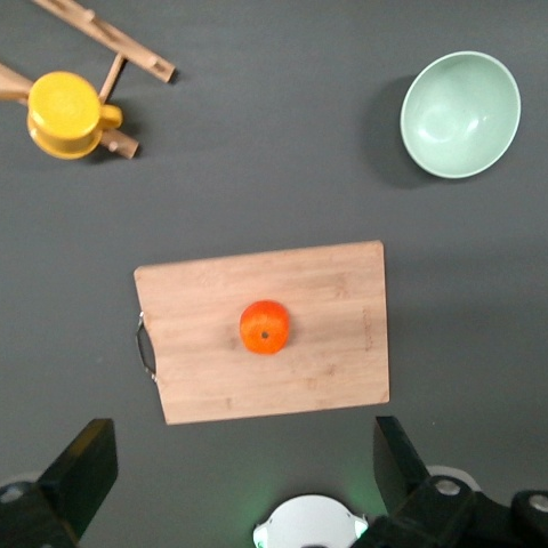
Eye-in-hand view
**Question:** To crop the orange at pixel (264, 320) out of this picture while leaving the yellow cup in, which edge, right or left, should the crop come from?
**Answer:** Right.

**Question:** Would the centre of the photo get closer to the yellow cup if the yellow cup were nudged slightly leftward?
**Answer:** No.

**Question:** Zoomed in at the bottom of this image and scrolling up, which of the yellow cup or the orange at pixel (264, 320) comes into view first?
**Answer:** The orange.

